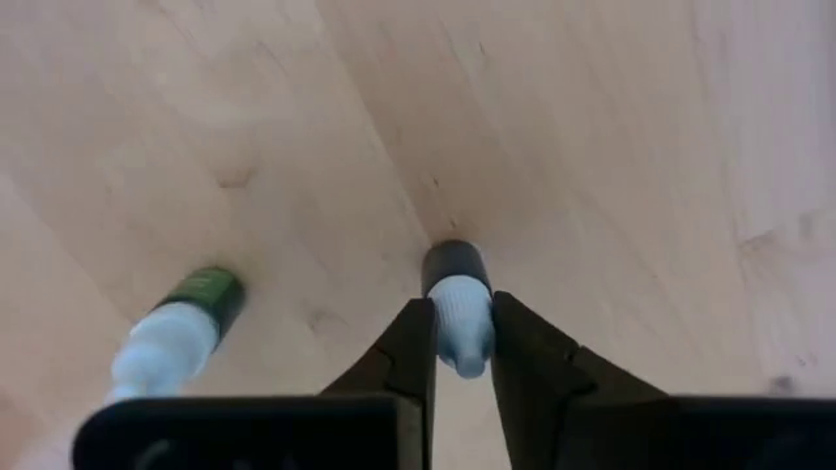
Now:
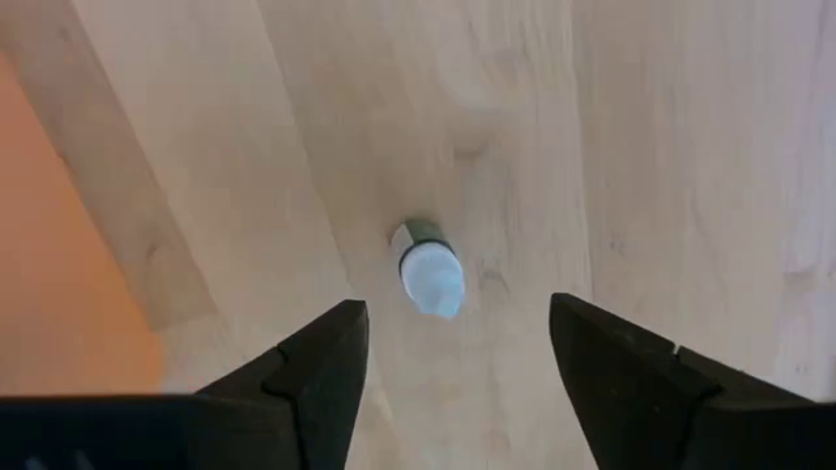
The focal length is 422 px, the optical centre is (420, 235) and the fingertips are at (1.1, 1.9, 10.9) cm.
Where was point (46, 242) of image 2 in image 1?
out of view
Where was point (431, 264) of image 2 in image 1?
[163, 325]
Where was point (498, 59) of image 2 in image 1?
[230, 59]
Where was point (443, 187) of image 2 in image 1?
[221, 224]
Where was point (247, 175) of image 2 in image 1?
out of view
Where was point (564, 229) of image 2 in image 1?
[392, 241]
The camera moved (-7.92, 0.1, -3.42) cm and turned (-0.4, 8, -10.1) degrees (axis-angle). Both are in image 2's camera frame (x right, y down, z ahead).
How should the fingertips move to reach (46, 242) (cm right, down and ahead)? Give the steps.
Match in image 1: out of view, so can't triangulate
Depth ≈ 11.5 cm
Right of the camera = (x - centre x) × depth / focal length = (46 - 420) × 11.5 / 422 = -10.2 cm
Down from the camera = (y - centre y) × depth / focal length = (242 - 235) × 11.5 / 422 = 0.2 cm
Offset = (right, down, depth) - fingertips = (-10.2, 0.2, 11.5) - (1.1, 1.9, 10.9) = (-11.3, -1.7, 0.6) cm
Is that point where the fingertips would close? no
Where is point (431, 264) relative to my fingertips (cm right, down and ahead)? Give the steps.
Match in image 1: (163, 325)
Lens distortion: small
Corrected for the turn = (163, 325) rotated by (0.4, -8, 10.1) degrees = (61, 274)
Shift in x = 61 - 431 = -370 px
Pixels from centre = 61 - 420 = -359 px
Depth = (focal length × move right - pixels from centre × move ahead) / shift = (422 × (-7.92) - (-359) × (-3.42)) / (-370) = (-3342.24 - 1227.78) / (-370) = -4570.02 / (-370) = 12.4 cm
Right of the camera = (x - centre x) × depth / focal length = (431 - 420) × 12.4 / 422 = 0.3 cm
Down from the camera = (y - centre y) × depth / focal length = (264 - 235) × 12.4 / 422 = 0.9 cm
Offset = (right, down, depth) - fingertips = (0.3, 0.9, 12.4) - (1.1, 1.9, 10.9) = (-0.8, -1.0, 1.5) cm
Is that point where the fingertips would close? no
